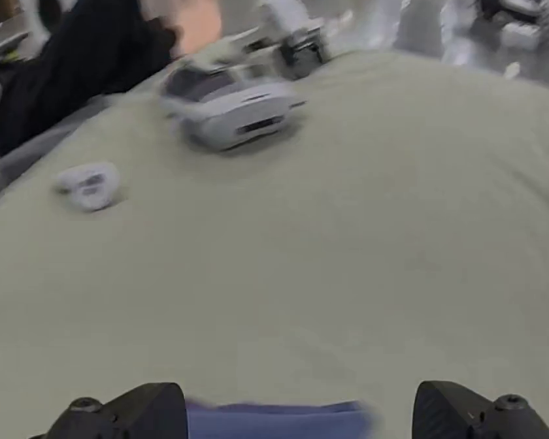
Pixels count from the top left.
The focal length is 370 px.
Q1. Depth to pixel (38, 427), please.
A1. 27.7 centimetres

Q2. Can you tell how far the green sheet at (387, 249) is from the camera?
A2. 43.3 centimetres

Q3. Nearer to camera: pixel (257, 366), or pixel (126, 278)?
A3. pixel (257, 366)

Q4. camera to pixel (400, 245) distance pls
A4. 43.8 centimetres

